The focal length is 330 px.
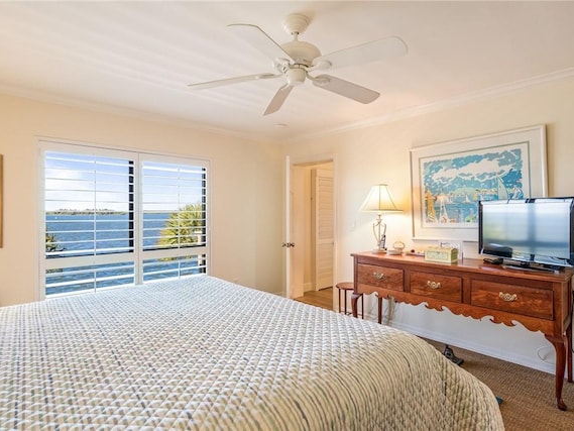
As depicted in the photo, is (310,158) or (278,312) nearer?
(278,312)

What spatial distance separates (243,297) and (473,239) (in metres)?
2.25

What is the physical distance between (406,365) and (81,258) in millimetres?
3185

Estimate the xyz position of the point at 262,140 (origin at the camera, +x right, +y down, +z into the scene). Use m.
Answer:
(-0.35, -1.09, 4.74)

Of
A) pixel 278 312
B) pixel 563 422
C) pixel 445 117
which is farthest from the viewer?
pixel 445 117

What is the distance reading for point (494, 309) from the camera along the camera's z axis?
2379 millimetres

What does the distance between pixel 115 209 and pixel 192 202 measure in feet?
2.85

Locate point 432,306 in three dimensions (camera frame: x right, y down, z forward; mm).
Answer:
(1222, 764, 2727)

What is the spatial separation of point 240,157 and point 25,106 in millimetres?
2314

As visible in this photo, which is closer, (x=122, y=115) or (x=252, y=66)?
(x=252, y=66)

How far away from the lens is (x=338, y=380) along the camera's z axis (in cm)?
106

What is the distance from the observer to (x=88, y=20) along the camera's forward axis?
1.87 meters

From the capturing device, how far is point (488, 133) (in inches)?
115

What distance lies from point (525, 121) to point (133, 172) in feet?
12.4

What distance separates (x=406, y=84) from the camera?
277 centimetres

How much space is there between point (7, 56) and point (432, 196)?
3.67 m

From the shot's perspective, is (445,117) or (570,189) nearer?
(570,189)

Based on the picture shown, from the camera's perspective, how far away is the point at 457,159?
3.09 metres

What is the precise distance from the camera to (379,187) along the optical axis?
3.47 m

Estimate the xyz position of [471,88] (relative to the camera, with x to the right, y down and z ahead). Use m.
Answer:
(1.63, -1.12, 2.86)

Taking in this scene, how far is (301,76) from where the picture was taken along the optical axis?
1873 mm

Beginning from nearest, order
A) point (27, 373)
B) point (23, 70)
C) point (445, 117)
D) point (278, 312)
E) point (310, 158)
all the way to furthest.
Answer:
point (27, 373)
point (278, 312)
point (23, 70)
point (445, 117)
point (310, 158)

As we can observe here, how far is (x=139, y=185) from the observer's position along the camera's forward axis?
3.60m
